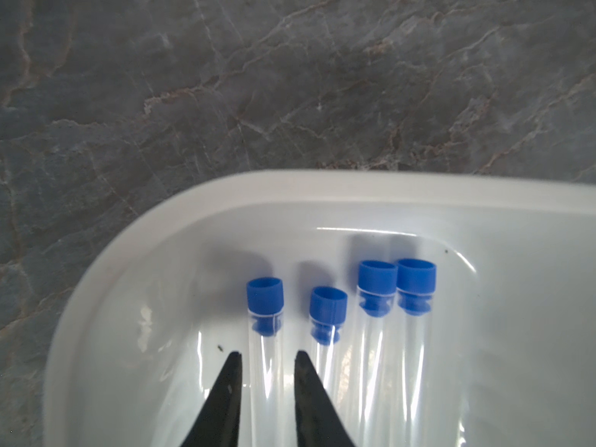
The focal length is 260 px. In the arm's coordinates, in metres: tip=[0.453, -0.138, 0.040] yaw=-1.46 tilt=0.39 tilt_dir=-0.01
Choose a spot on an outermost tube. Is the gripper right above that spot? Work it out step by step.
Outermost tube: pixel (267, 381)
Going straight down, the gripper lands at: (263, 338)
Offset right in the picture ≈ 0.003 m
Offset up in the picture ≈ -0.020 m
Picture right, in the arm's axes = (cos(yaw), sin(yaw)) = (cos(-1.46), sin(-1.46)) = (0.111, -0.994)
Picture up, in the arm's axes = (-sin(yaw), cos(yaw)) = (0.994, 0.111)
Move = offset right × picture right + offset up × picture up = 0.003 × (0.111, -0.994) + (-0.020) × (0.994, 0.111) = (-0.020, -0.005) m
Goal = tip + move = (0.453, -0.138) + (-0.020, -0.005) = (0.433, -0.143) m
Length of the move = √((-0.020)² + (-0.005)²) = 0.021 m
Lined up (within 0.02 m)? 0.021 ≥ 0.02, so no
